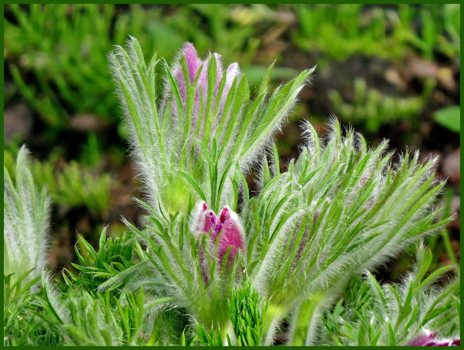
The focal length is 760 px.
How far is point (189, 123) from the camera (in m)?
0.239
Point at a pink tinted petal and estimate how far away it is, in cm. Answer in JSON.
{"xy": [229, 234], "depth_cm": 22.3}
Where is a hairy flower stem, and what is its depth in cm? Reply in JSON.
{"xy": [306, 321], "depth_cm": 24.8}
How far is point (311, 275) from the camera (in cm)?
23.7
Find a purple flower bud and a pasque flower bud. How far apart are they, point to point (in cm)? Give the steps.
Purple flower bud: at (203, 81), depth ≈ 23.9 cm
Pasque flower bud: at (221, 230), depth ≈ 22.2 cm
Offset in the image plane ≈ 4.6 cm
Depth offset = 23.9 - 22.2 = 1.7 cm
Straight-line distance = √(offset in the image plane² + depth offset²) = √(4.6² + 1.7²) = 4.9 cm
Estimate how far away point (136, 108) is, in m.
0.241
